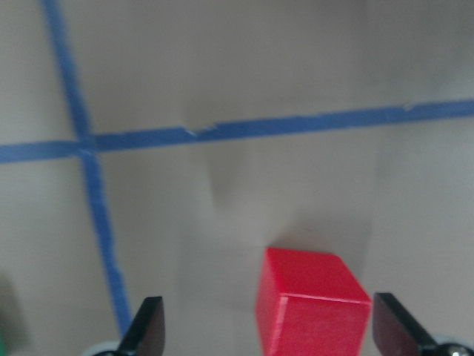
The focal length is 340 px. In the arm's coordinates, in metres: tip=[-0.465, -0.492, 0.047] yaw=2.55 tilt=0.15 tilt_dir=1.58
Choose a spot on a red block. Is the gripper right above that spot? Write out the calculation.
Red block: at (313, 311)
Where the gripper would land: (252, 251)
Offset right in the image ≈ 0.026 m
Offset up in the image ≈ -0.013 m
Image right, in the arm's axes = (cos(yaw), sin(yaw)) = (cos(2.55), sin(2.55)) = (-0.830, 0.558)
Image up, in the arm's axes = (-sin(yaw), cos(yaw)) = (-0.558, -0.830)
Move = offset right × image right + offset up × image up = 0.026 × (-0.830, 0.558) + (-0.013) × (-0.558, -0.830) = (-0.014, 0.025) m
Goal = tip + move = (-0.465, -0.492) + (-0.014, 0.025) = (-0.479, -0.467) m
Length of the move = √((-0.014)² + 0.025²) = 0.029 m
Lined up (within 0.02 m)? 0.029 ≥ 0.02, so no
